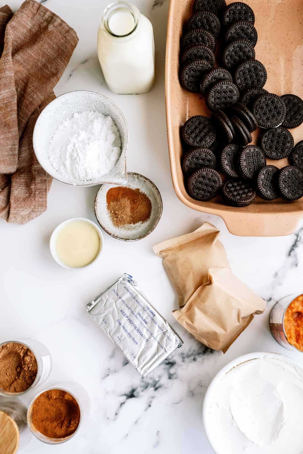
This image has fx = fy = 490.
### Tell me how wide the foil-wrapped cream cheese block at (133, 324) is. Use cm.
6.8 centimetres.

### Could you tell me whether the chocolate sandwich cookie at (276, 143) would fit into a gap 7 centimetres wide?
Yes.

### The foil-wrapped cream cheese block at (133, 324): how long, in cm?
12.0 centimetres.

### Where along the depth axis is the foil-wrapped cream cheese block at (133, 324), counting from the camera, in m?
0.648 metres.

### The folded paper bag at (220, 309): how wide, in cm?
9.6 centimetres.

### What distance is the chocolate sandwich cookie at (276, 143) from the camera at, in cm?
64.3 centimetres.

